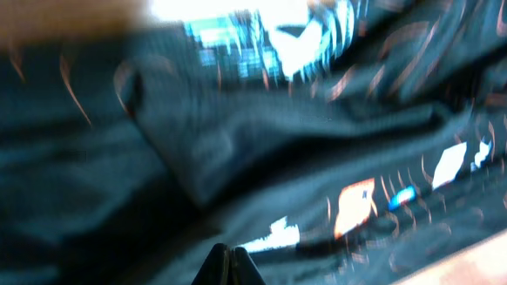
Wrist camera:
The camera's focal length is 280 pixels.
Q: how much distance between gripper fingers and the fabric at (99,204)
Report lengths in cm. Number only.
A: 6.0
